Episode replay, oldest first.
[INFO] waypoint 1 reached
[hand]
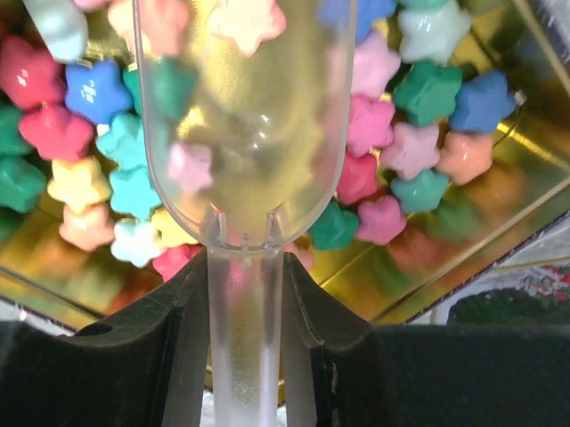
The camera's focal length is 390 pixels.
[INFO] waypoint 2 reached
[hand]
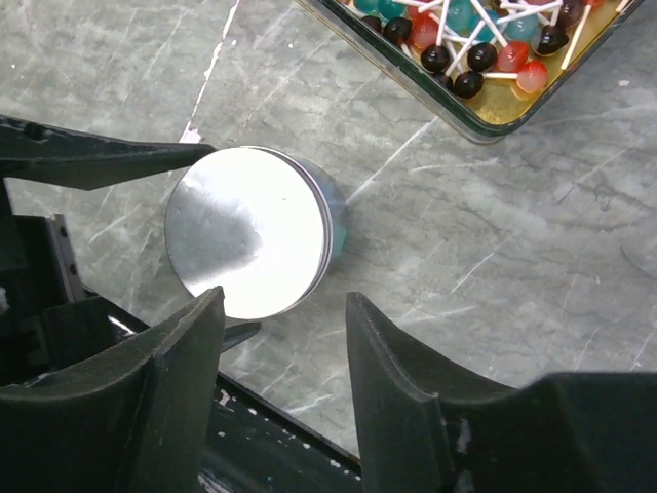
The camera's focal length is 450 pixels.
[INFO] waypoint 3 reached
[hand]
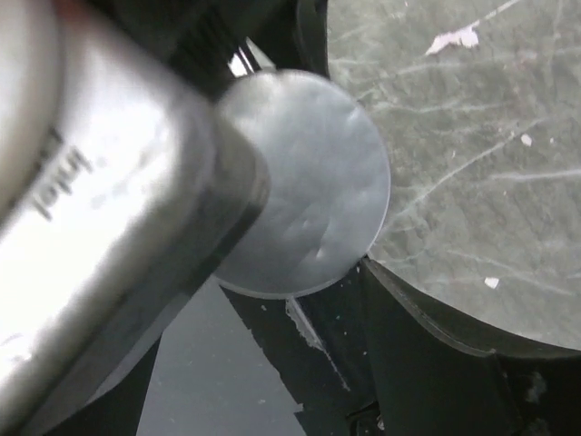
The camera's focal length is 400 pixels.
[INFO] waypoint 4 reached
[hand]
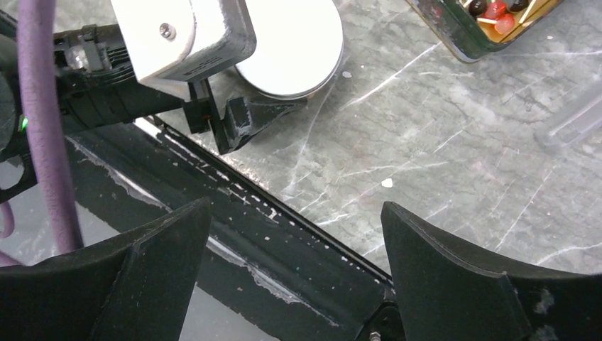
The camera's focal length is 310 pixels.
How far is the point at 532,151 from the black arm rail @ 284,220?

23.3 cm

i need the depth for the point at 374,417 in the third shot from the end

9.0 cm

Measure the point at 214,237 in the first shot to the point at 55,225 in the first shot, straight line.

8.8 cm

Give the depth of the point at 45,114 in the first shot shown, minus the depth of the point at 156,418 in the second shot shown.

4.7 cm

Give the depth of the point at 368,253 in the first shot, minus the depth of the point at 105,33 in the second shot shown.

-9.3 cm

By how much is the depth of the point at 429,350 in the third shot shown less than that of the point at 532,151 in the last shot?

18.9 cm

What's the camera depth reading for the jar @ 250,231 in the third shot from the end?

20.7 cm

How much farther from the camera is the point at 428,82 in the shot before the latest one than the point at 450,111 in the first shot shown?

12.5 cm

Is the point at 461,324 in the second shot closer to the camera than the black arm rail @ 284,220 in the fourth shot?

yes

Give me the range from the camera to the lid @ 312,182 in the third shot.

14.2 cm

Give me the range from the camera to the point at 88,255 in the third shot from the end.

30.7 cm

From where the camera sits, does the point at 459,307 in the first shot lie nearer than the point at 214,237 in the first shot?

no

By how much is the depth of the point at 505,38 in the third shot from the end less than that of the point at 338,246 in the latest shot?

7.6 cm

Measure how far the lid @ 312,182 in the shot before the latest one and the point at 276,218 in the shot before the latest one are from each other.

1.8 cm

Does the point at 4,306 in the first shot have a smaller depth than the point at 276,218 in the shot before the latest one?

no

